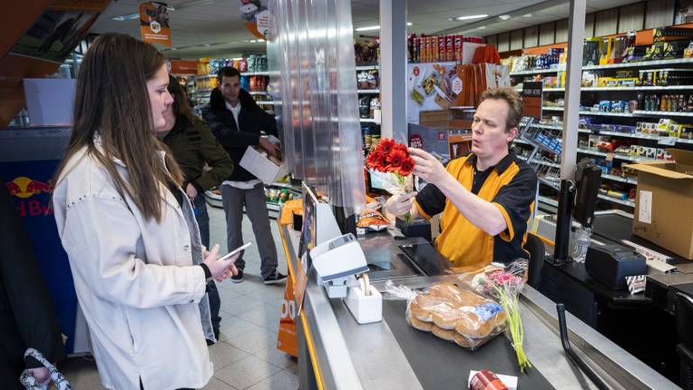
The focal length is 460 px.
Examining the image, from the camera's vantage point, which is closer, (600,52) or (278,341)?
(278,341)

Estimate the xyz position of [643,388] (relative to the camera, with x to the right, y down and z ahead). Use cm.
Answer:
(72, 47, 112)

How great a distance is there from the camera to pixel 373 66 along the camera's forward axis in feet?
18.7

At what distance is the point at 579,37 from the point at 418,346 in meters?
2.09

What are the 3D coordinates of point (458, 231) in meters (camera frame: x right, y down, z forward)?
(0.51, 0.17, 2.13)

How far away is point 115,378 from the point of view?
1464 millimetres

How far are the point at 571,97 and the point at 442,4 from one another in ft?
18.9

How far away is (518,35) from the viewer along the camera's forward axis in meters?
10.9

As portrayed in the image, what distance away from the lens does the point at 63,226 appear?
1.39m

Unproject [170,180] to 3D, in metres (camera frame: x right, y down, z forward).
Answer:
(-0.59, -0.05, 1.56)

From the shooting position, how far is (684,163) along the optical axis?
94.6 inches

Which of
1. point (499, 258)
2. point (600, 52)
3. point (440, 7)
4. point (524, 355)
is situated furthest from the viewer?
point (440, 7)

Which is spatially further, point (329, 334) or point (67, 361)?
point (67, 361)

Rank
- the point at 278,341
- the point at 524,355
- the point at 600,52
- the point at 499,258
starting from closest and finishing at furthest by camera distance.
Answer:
the point at 524,355, the point at 499,258, the point at 278,341, the point at 600,52

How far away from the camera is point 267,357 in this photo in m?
3.16

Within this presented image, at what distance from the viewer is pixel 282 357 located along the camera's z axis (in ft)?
10.4

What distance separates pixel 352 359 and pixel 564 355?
583mm

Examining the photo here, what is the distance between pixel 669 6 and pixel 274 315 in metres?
7.43

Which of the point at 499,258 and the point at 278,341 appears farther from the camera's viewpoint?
the point at 278,341

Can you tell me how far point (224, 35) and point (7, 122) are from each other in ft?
28.2

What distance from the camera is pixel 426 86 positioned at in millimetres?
3625

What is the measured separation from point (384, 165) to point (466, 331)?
65 centimetres

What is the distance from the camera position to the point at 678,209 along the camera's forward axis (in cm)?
222
